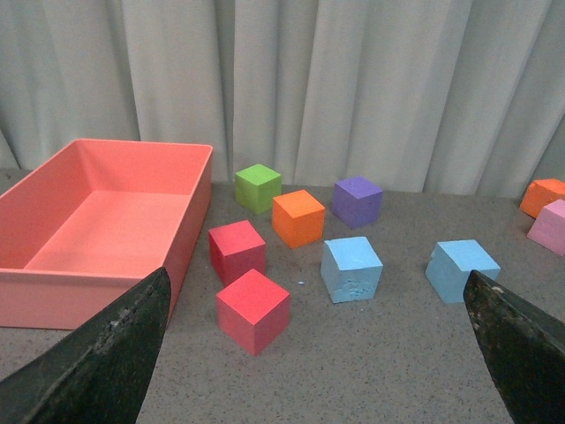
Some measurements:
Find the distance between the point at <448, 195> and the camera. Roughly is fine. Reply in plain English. The point at <448, 195> sits 73 centimeters from the camera.
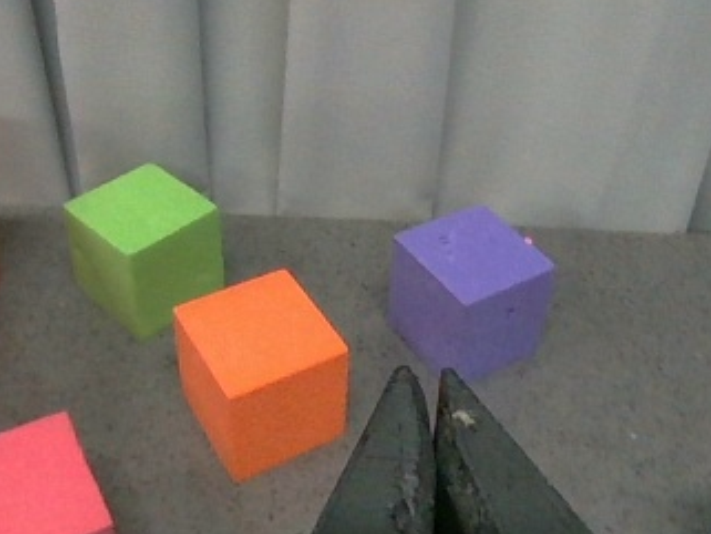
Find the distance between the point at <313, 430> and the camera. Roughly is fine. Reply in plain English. The point at <313, 430> sits 42 centimeters from the camera.
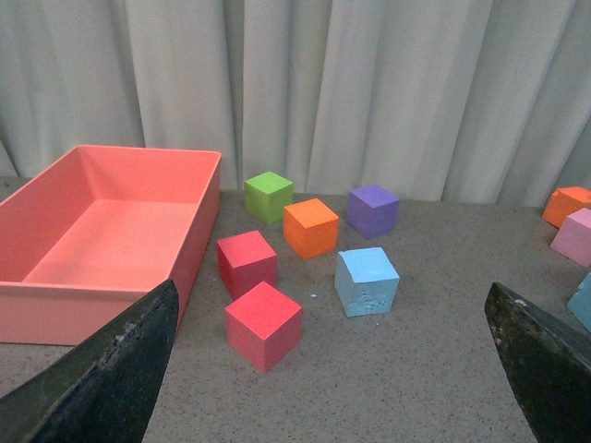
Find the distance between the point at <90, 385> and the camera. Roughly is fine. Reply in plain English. The point at <90, 385> sits 6 centimeters from the camera.
